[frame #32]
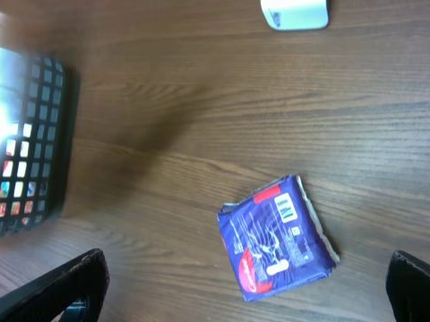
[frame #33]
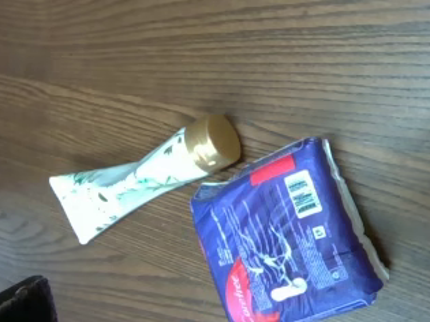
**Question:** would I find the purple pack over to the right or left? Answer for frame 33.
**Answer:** Right

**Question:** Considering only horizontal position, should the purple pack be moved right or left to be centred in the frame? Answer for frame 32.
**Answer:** Left

